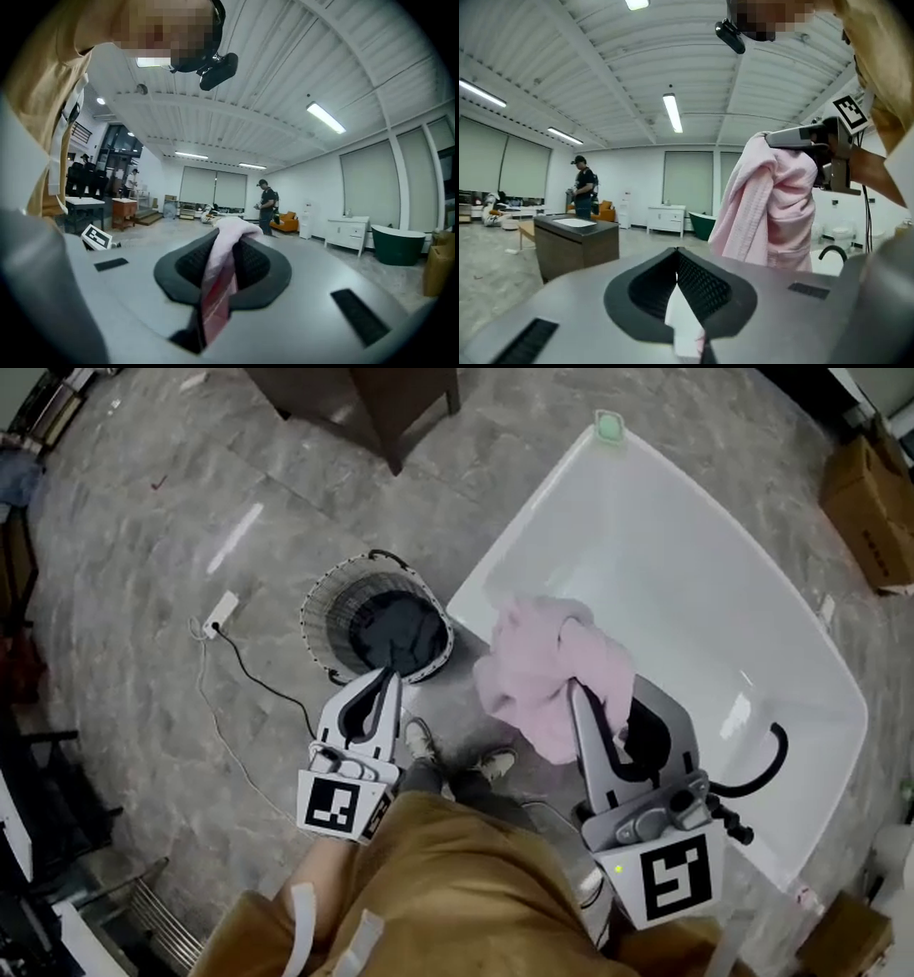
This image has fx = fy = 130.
When the surface at (692, 239) and the surface at (636, 140) are compared by camera distance, the farther is the surface at (636, 140).
When the surface at (611, 76) and the surface at (602, 141) are compared by camera distance, the farther is the surface at (602, 141).
When the surface at (575, 126) and the surface at (571, 144) are compared by camera distance, the farther is the surface at (571, 144).
In camera coordinates, the surface at (615, 145) has a depth of 12.8 ft.
